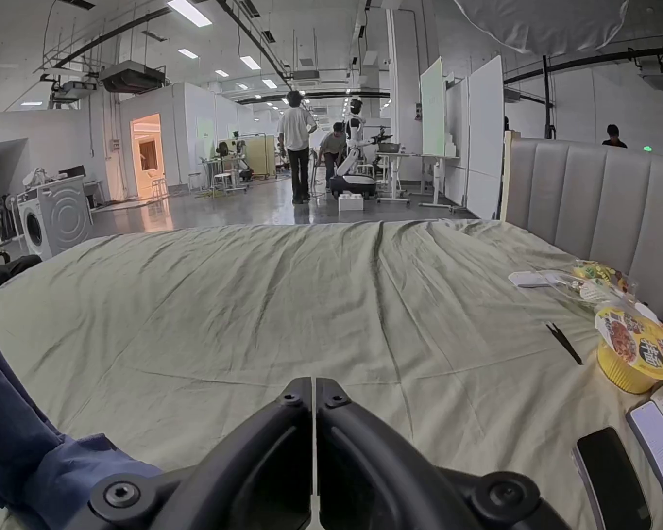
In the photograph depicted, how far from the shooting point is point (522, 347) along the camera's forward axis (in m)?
0.35

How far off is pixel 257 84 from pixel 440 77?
18.523ft

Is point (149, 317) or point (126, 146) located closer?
point (149, 317)

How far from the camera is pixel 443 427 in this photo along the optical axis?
0.816ft

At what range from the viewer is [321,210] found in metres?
3.73

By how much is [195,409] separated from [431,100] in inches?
177.59

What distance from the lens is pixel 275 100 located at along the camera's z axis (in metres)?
6.53

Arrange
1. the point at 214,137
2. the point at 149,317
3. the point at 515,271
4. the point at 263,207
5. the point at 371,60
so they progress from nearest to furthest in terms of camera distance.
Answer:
the point at 149,317 → the point at 515,271 → the point at 263,207 → the point at 371,60 → the point at 214,137

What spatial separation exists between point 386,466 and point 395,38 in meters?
6.79

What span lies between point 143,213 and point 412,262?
212.72 inches

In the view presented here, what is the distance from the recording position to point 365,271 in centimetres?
61.6

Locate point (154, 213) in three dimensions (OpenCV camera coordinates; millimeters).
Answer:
(-3269, -965, 4368)

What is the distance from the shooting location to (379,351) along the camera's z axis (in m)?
0.37

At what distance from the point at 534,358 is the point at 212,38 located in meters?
8.36

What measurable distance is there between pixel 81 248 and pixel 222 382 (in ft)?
3.69

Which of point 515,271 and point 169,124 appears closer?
point 515,271

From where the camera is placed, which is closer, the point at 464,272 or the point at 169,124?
the point at 464,272

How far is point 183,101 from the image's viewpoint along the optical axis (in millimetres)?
5542

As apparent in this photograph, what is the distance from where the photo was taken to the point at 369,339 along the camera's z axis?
0.40 m

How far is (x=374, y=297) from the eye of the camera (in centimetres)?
50.9

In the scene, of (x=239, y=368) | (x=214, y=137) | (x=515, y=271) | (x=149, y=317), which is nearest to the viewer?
(x=239, y=368)

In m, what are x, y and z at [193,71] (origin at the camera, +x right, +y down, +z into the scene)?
(-3.803, -5.473, 5.819)

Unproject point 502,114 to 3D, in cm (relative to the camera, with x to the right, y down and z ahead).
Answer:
(161.2, -138.0, 200.1)
